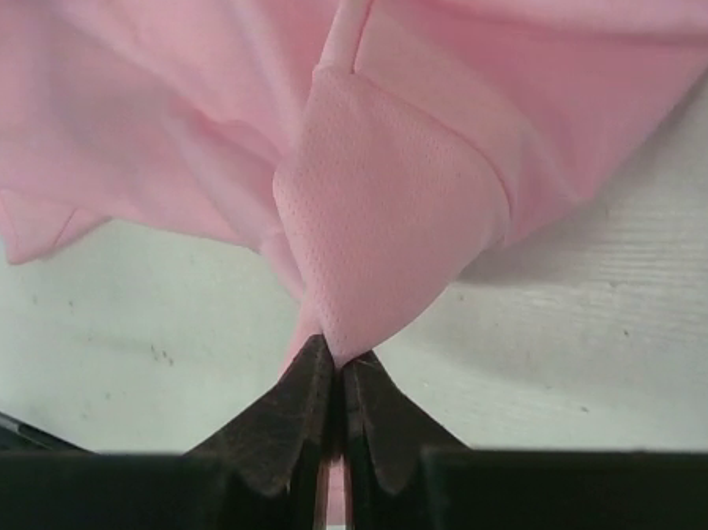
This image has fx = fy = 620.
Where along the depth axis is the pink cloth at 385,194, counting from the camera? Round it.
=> Roughly 16 cm
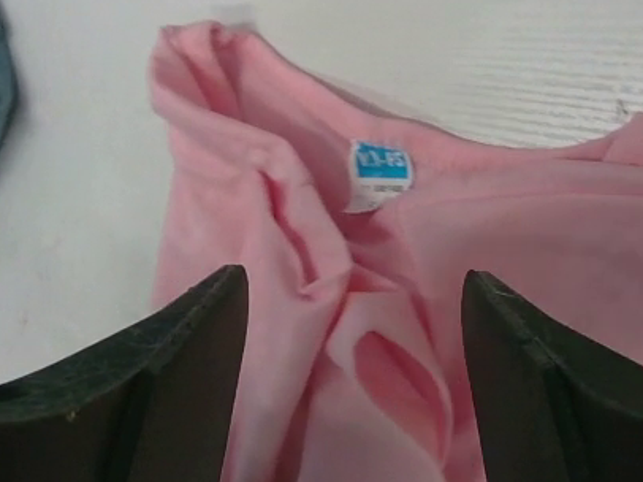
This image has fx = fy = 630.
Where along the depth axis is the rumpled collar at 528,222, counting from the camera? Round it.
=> Roughly 18 cm
